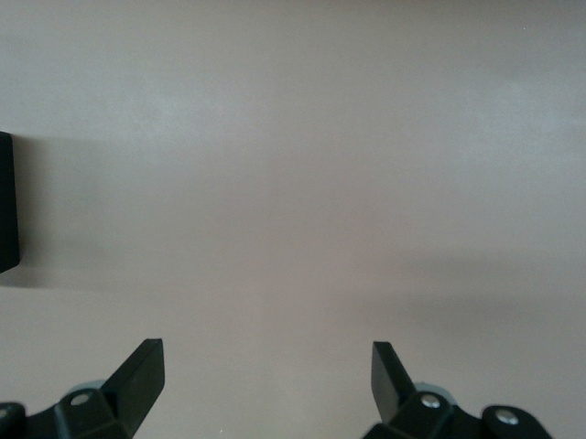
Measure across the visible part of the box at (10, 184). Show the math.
Real size ≈ 21.8 cm
Endpoints: (10, 134), (10, 269)
Size in pixels = 269 - 134 = 135 px
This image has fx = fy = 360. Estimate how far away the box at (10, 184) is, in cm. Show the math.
Depth = focal length × real size / size in pixels = 360 × 21.8 / 135 = 58.1 cm
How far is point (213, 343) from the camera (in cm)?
60.7
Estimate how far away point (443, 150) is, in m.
0.543
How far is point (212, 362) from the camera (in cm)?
61.3
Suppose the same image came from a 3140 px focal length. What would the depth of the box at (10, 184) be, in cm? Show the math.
Depth = focal length × real size / size in pixels = 3140 × 21.8 / 135 = 507.1 cm
